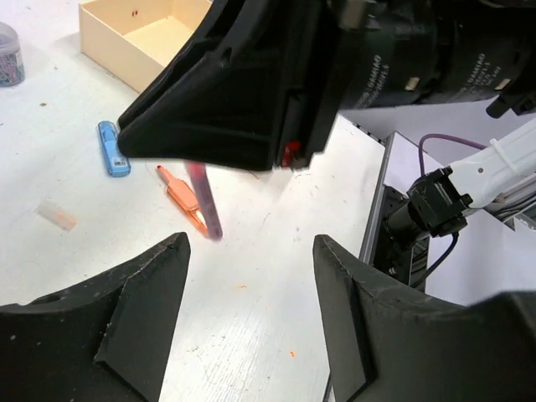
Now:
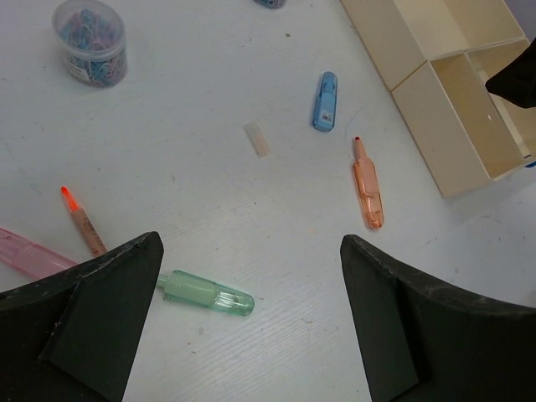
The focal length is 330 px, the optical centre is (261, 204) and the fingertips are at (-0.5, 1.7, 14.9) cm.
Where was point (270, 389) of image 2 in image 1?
out of view
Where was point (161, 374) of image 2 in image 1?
out of view
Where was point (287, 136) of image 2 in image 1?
[89, 196]
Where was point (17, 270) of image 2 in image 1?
out of view
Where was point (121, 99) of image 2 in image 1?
out of view
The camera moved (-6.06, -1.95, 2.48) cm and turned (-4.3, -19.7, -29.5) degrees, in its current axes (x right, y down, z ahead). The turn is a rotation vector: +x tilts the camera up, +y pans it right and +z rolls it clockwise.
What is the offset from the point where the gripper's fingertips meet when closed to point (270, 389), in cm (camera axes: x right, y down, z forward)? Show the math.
Match in image 1: out of view, so can't triangulate
Estimated depth ≈ 31.1 cm
Right of the camera ≈ 0.9 cm
Down from the camera ≈ 17.6 cm
From the fingertips = (right, down, depth) - fingertips = (0.9, 17.6, 31.1) - (-0.5, 1.7, 14.9) = (1.4, 15.9, 16.2) cm
Between the fingers? no
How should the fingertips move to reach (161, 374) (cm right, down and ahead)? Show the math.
Match in image 1: out of view, so can't triangulate
Estimated depth ≈ 28.5 cm
Right of the camera ≈ -8.8 cm
Down from the camera ≈ 14.9 cm
From the fingertips = (right, down, depth) - fingertips = (-8.8, 14.9, 28.5) - (-0.5, 1.7, 14.9) = (-8.3, 13.2, 13.6) cm
Between the fingers? no
